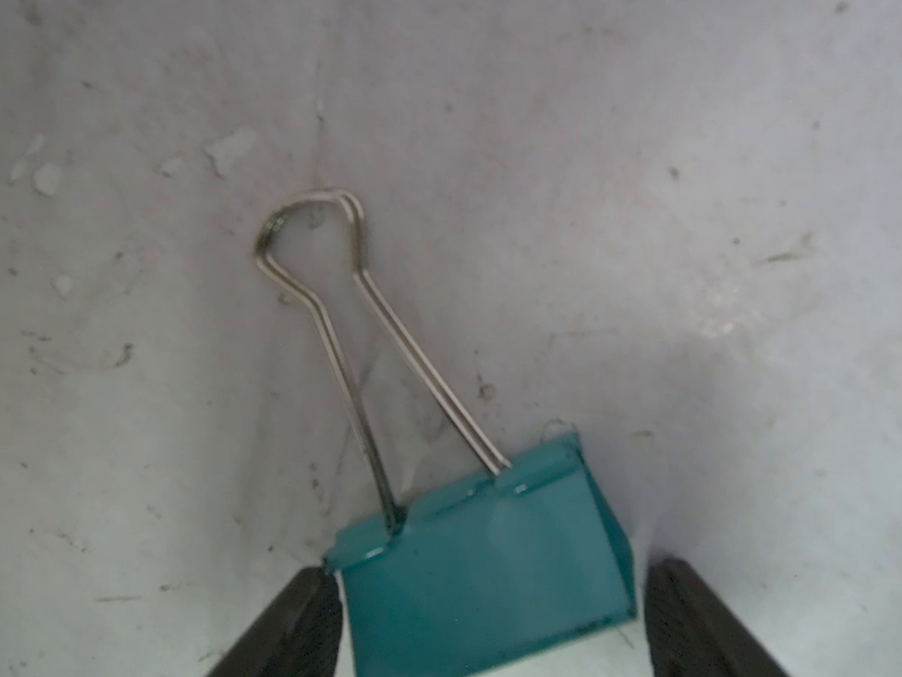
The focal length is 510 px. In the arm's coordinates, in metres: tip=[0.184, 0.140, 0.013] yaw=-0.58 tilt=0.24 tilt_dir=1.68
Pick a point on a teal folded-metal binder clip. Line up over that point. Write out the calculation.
Teal folded-metal binder clip: at (477, 612)
Going straight down, the gripper lands at: (490, 592)
Error right in the image ≈ -0.001 m
Error up in the image ≈ 0.005 m, after correcting for the viewing angle (in raw pixels, the point is below the landing spot)
Image right, in the arm's axes = (cos(yaw), sin(yaw)) = (cos(-0.58), sin(-0.58)) = (0.836, -0.548)
Image up, in the arm's axes = (-sin(yaw), cos(yaw)) = (0.548, 0.836)
Move = error right · image right + error up · image up = -0.001 · (0.836, -0.548) + 0.005 · (0.548, 0.836) = (0.002, 0.005) m
Target = tip + move = (0.184, 0.140) + (0.002, 0.005) = (0.186, 0.145) m
Length of the move = √(0.002² + 0.005²) = 0.005 m
Already lined up (within 0.02 m)? 0.005 < 0.02, so yes
